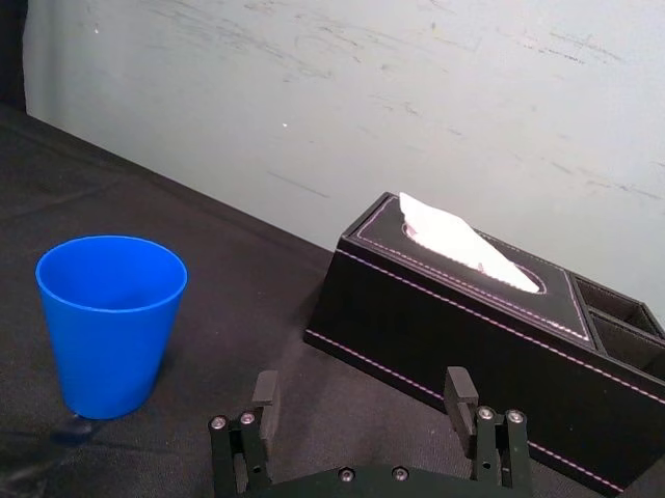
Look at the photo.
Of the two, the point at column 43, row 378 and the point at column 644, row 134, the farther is the point at column 644, row 134.
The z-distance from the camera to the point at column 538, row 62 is 52.9cm.
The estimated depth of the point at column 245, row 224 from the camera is 44.1cm.
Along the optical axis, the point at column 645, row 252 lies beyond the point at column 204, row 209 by 12.8cm.
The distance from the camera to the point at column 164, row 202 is 42.7cm.
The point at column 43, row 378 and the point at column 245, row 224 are 24.7cm apart.
